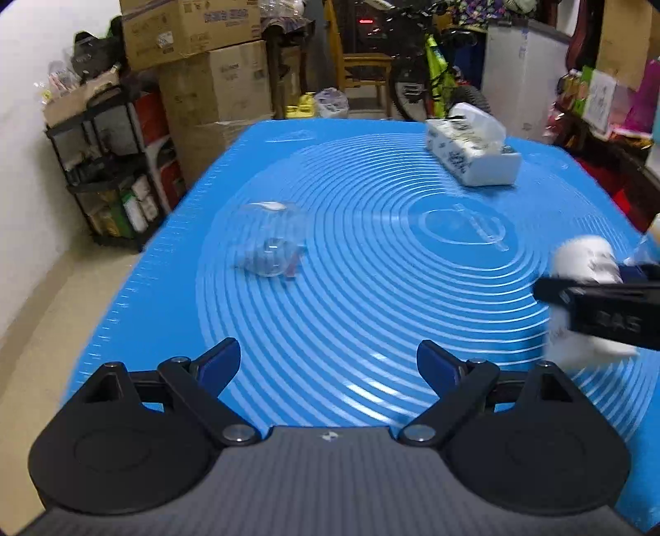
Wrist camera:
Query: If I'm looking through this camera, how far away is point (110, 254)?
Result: The depth is 0.964 m.
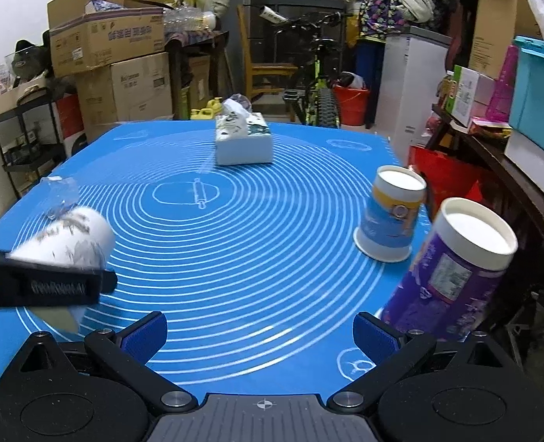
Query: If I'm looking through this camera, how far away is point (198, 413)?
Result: The depth is 0.048 m.
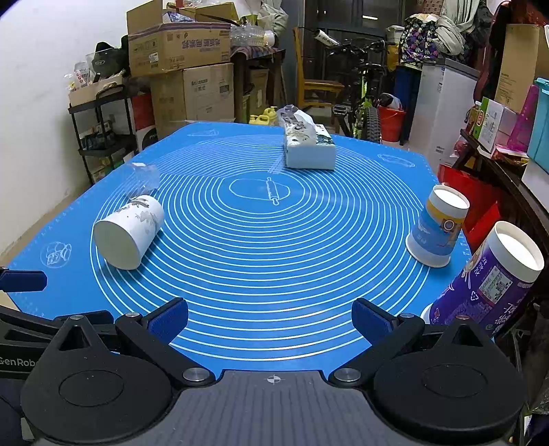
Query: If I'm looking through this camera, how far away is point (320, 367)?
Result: The depth is 0.185 m.
